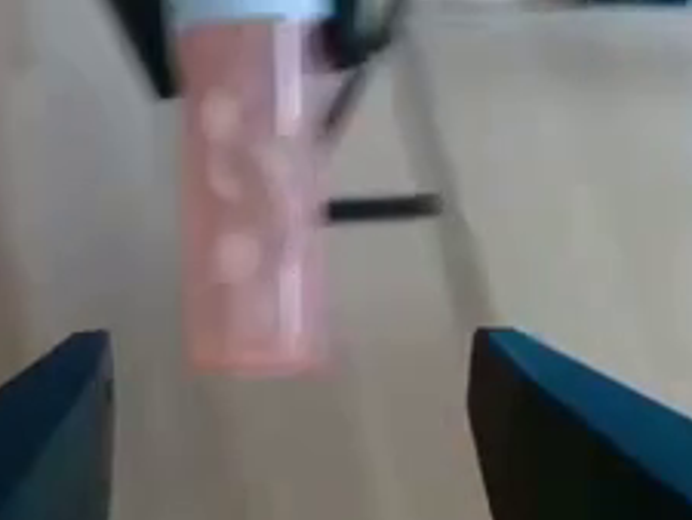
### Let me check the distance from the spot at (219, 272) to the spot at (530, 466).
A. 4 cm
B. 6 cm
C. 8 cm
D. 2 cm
B

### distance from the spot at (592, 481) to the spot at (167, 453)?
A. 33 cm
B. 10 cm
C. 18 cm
A

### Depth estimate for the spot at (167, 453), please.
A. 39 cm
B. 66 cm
A

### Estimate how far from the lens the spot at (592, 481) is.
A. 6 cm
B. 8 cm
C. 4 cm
B

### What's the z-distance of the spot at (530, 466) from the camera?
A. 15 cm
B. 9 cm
B

